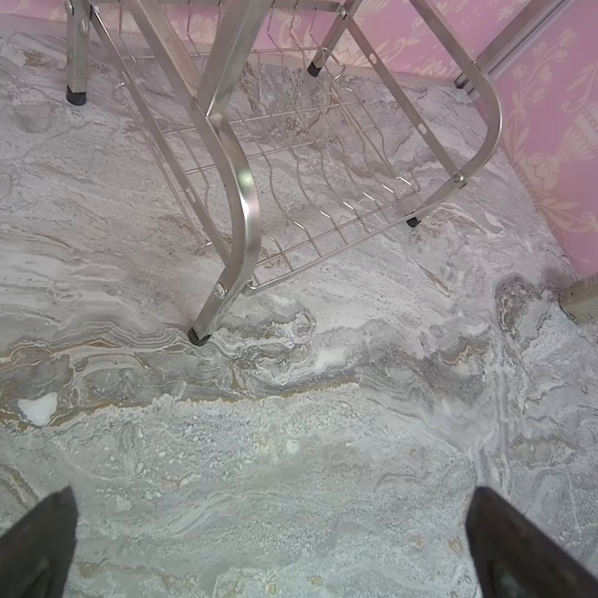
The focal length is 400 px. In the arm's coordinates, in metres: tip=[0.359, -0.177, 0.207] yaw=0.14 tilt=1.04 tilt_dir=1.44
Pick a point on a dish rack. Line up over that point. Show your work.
Dish rack: pixel (266, 123)
Going straight down, the gripper lands at: (131, 521)
Gap right in the image: about 0.087 m
Gap up in the image: about 0.366 m
Image right, in the arm's axes = (cos(yaw), sin(yaw)) = (cos(0.14), sin(0.14)) = (0.990, 0.140)
Image up, in the arm's axes = (-sin(yaw), cos(yaw)) = (-0.140, 0.990)
Move = gap right * image right + gap up * image up = 0.087 * (0.990, 0.140) + 0.366 * (-0.140, 0.990) = (0.035, 0.375) m
New position = tip + move = (0.359, -0.177) + (0.035, 0.375) = (0.394, 0.198) m
Length of the move = sqrt(0.035^2 + 0.375^2) = 0.377 m
Lined up before the move (within 0.02 m)? 0.377 >= 0.02, so no
